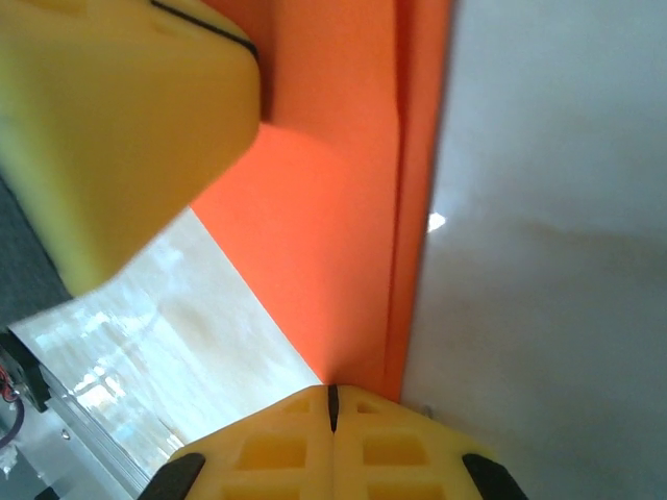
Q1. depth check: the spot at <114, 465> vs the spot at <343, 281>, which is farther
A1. My answer is the spot at <114, 465>.

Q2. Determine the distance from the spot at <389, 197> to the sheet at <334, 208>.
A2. Around 1.1 centimeters, point to point.

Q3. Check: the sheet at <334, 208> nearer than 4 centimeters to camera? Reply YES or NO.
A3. NO

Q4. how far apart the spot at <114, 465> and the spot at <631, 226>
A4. Approximately 33.8 centimeters.

